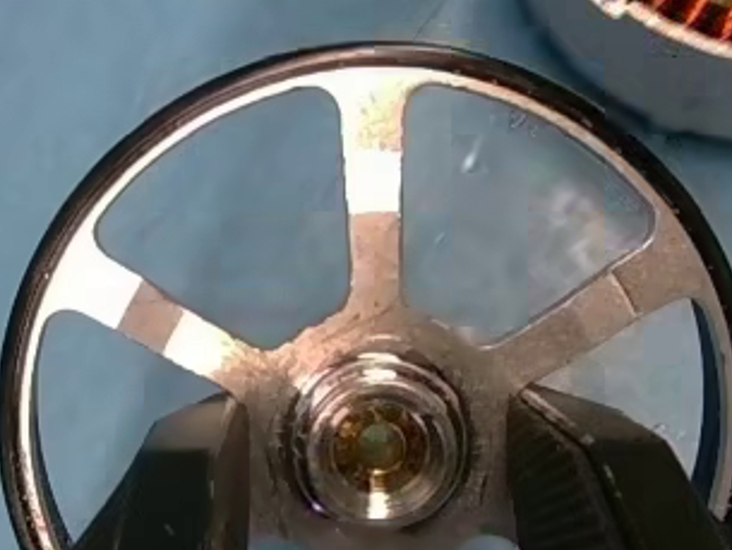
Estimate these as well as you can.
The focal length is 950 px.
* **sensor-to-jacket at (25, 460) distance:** no jacket in view
